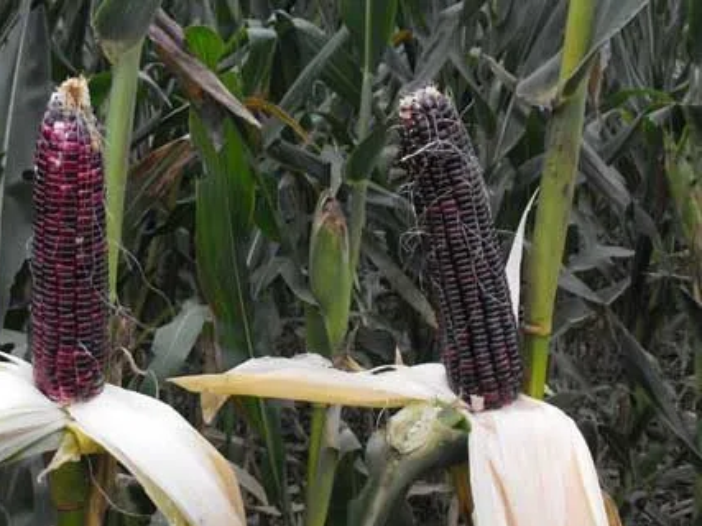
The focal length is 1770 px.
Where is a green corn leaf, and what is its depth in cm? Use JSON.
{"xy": [232, 278], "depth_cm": 124.3}
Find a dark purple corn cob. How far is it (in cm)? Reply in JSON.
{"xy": [462, 252], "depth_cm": 104.8}
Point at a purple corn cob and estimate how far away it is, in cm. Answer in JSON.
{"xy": [68, 252], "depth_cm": 99.7}
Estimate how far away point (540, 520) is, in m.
1.03
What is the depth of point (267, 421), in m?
1.30
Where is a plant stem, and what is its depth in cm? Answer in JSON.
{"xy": [321, 413], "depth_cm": 131.4}
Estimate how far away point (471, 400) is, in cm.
106.8
